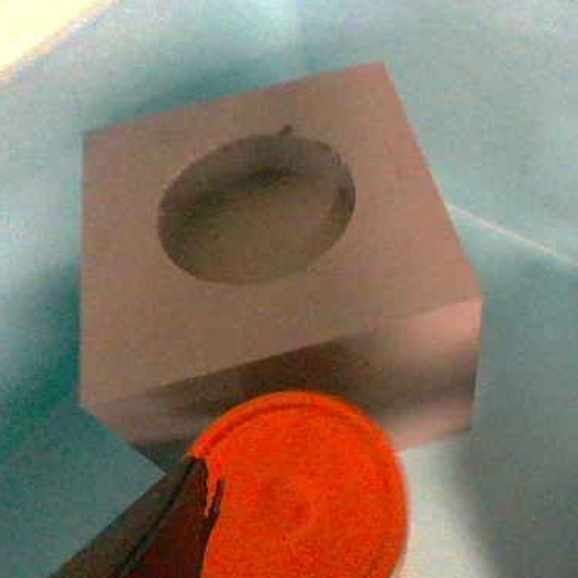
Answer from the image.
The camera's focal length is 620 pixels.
Input: In the wrist camera image, what side-to-side and up-down translation aligns the tool tip with the round-recess cube at <274, 269>? Use centimetres.
Output: The offset is 3.6 cm to the left and 0.3 cm up.
Input: In the wrist camera image, what side-to-side and up-down translation aligns the tool tip with the cylinder at <297, 510>? Use centimetres.
Output: The offset is 2.4 cm to the left and 2.0 cm down.
Input: Report the depth value at the cylinder at <297, 510>. Use centimetres.
Output: About 11.7 cm from the camera.
Input: How far ahead of the fingertips, in the direction they point, is the round-recess cube at <274, 269>? Use centimetres.
Output: Still 6.6 cm.
